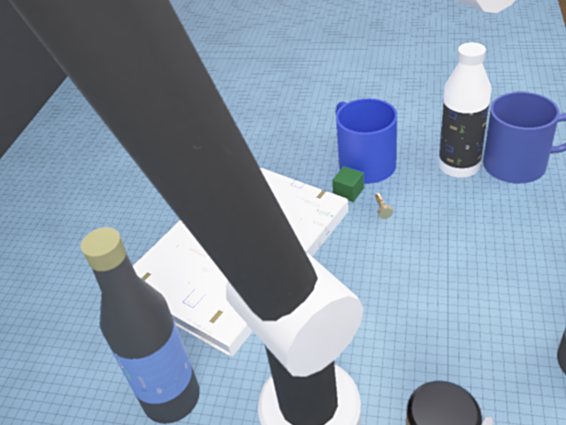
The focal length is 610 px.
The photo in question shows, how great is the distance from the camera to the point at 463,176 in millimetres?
806

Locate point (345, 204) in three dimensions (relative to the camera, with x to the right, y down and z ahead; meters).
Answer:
(0.078, -0.010, 0.769)

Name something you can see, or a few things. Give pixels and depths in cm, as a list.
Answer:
- mug (524, 145): 74.5 cm
- bolt (383, 208): 75.7 cm
- bottle (141, 331): 50.5 cm

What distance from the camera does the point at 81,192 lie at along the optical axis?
87.2 cm

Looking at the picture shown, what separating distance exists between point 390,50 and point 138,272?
60.8cm

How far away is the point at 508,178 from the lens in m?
0.79

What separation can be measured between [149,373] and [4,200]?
47.3cm

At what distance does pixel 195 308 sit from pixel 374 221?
0.25 metres

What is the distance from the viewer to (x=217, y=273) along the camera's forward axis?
27.81 inches

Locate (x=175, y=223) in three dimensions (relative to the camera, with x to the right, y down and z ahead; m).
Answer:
(-0.142, 0.014, 0.806)

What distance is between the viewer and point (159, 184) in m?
0.31

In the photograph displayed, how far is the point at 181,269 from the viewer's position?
718 mm

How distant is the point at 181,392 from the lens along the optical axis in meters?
0.58

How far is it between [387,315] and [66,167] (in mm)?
540

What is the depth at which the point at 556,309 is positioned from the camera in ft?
2.12
